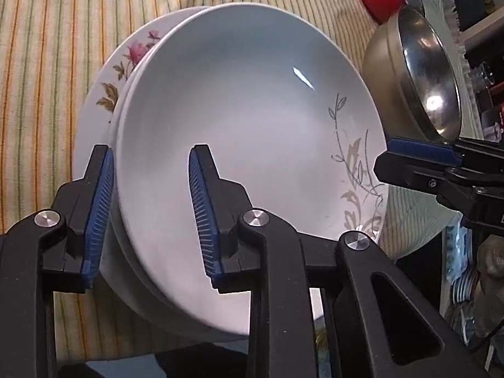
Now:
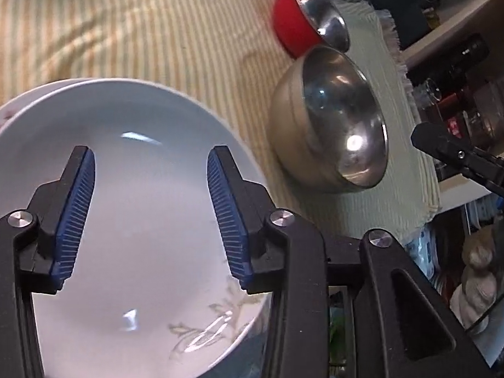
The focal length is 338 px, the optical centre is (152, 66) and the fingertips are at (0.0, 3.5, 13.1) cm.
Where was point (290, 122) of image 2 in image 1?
[388, 73]
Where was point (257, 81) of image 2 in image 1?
[349, 37]
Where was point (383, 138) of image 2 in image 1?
[457, 102]
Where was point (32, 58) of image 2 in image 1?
out of view
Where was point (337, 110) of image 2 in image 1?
[419, 71]
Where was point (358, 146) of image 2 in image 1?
[435, 106]
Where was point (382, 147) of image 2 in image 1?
[455, 109]
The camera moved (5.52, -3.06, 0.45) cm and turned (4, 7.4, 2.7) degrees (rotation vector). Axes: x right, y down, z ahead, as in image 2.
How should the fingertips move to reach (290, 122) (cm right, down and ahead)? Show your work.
In image 1: (388, 73)
Lens distortion: too large to triangulate
Depth ≈ 24.1 cm
Right of the camera ≈ 10.5 cm
Down from the camera ≈ 4.3 cm
From the fingertips = (right, down, depth) − fingertips = (10.5, 4.3, 24.1) − (0.0, 3.5, 13.1) = (10.5, 0.8, 11.0) cm
If I closed now, would that point be between the fingertips? no
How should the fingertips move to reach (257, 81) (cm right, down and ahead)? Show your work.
In image 1: (349, 37)
Lens distortion: too large to triangulate
Depth ≈ 31.6 cm
Right of the camera ≈ 10.1 cm
Down from the camera ≈ 1.4 cm
From the fingertips = (right, down, depth) − fingertips = (10.1, 1.4, 31.6) − (0.0, 3.5, 13.1) = (10.1, -2.1, 18.5) cm
If I closed now, would that point be between the fingertips? no
